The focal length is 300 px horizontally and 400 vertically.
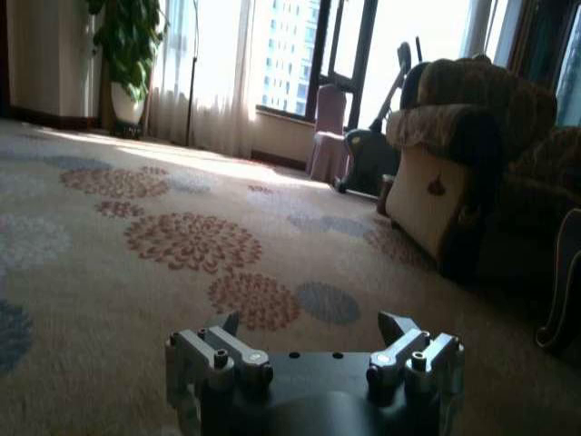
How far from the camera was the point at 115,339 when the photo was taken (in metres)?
0.691

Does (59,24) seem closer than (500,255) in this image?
No

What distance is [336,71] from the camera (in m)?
3.902

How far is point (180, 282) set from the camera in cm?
95.9

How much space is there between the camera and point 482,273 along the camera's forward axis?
1529mm

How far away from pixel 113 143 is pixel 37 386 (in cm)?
260.8

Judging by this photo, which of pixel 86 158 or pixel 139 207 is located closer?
pixel 139 207

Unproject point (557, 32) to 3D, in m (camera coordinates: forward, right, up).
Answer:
(3.278, 2.971, 1.568)

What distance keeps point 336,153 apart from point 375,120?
549 mm

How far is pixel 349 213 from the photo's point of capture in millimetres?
2333

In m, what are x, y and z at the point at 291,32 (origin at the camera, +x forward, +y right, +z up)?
(3.835, -0.019, 1.838)

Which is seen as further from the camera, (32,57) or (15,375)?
(32,57)

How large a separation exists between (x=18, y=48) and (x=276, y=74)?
2.615 m

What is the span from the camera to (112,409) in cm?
54.2

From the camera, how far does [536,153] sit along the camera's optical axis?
181.3cm

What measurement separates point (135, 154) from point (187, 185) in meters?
0.847

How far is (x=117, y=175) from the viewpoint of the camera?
186.1 centimetres

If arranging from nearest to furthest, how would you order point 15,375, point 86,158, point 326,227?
point 15,375 < point 326,227 < point 86,158

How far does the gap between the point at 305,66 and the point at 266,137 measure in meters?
0.884

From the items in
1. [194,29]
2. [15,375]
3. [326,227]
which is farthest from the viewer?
[194,29]

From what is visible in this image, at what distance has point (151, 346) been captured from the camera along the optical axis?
0.694m

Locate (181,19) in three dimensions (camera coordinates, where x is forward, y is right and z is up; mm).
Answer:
(3578, -1374, 1833)

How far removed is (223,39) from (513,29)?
3582 millimetres
